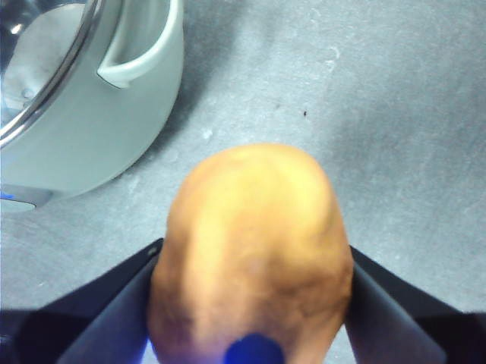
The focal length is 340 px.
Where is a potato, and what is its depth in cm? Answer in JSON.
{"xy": [254, 251], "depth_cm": 8.1}
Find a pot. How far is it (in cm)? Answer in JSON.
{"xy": [84, 99], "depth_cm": 19.5}
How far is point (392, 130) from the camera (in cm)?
28.0
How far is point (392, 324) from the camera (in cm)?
8.6
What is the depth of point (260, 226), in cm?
8.3
